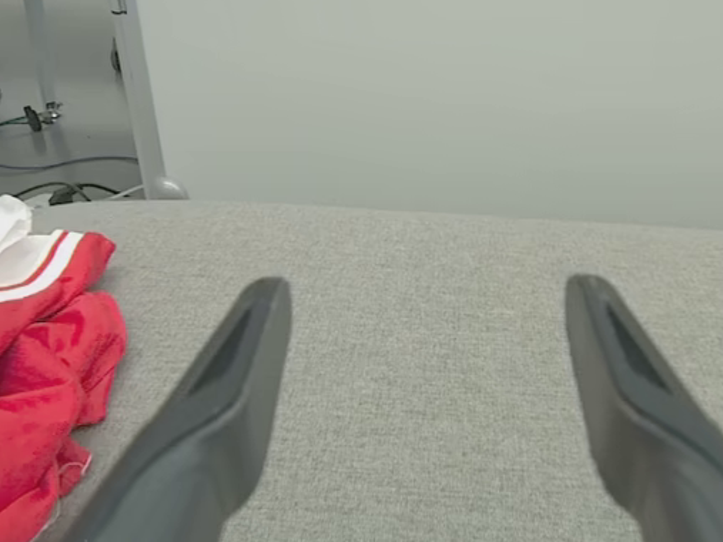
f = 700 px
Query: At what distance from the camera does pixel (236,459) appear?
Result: About 82 millimetres from the camera.
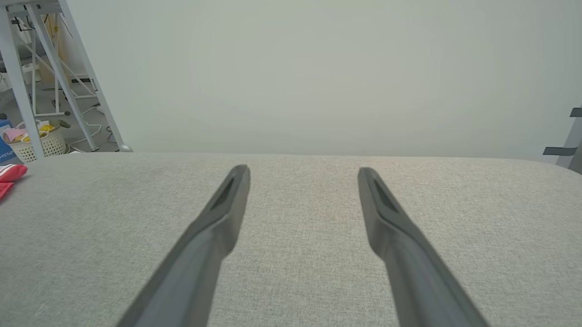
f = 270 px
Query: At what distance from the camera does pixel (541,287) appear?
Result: About 240 millimetres from the camera.
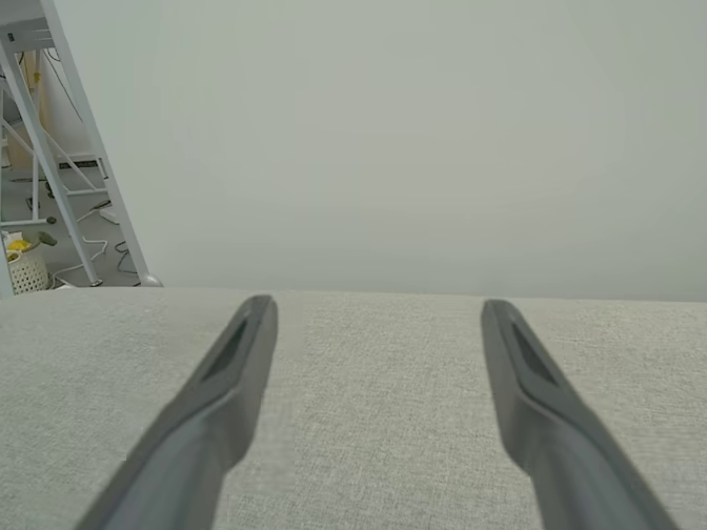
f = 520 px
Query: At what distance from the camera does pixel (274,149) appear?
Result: About 701 millimetres from the camera.
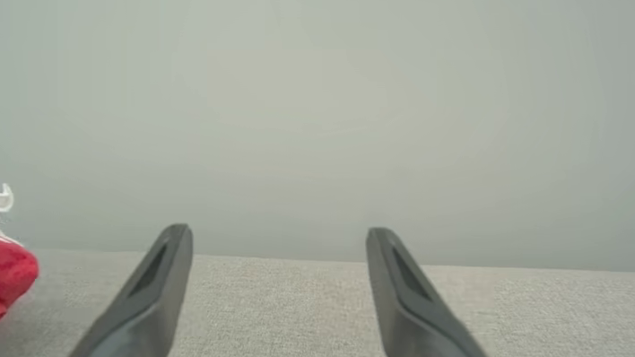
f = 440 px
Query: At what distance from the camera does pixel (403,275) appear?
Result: About 94 millimetres from the camera.
